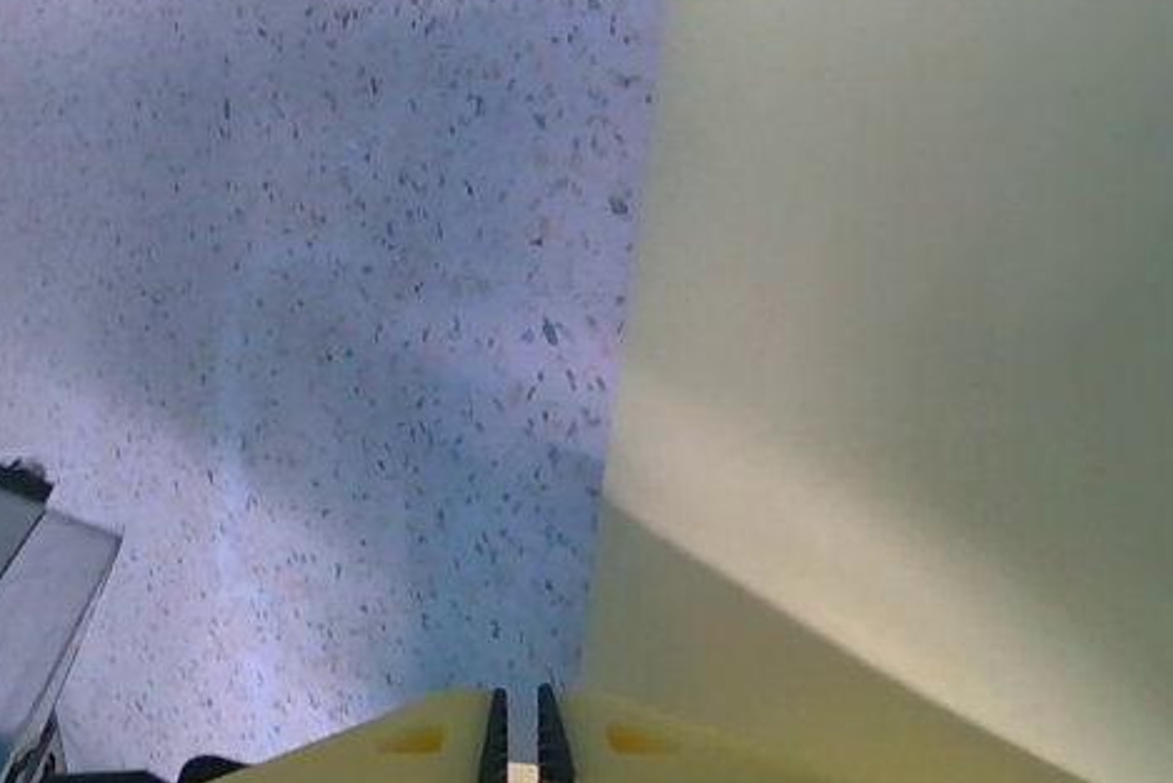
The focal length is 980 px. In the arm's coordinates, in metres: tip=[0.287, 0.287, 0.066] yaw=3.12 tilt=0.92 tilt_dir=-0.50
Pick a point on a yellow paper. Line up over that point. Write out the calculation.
Yellow paper: pixel (951, 531)
Where the gripper would land: (854, 604)
Offset right in the picture ≈ 0.014 m
Offset up in the picture ≈ 0.012 m
Picture right, in the arm's axes = (cos(yaw), sin(yaw)) = (cos(3.12), sin(3.12)) = (-1.000, 0.022)
Picture up, in the arm's axes = (-sin(yaw), cos(yaw)) = (-0.022, -1.000)
Move = offset right × picture right + offset up × picture up = 0.014 × (-1.000, 0.022) + 0.012 × (-0.022, -1.000) = (-0.014, -0.012) m
Target = tip + move = (0.287, 0.287) + (-0.014, -0.012) = (0.273, 0.275) m
Distance to move = √((-0.014)² + (-0.012)²) = 0.018 m
Already lined up (within 0.02 m)? 0.018 < 0.02, so yes
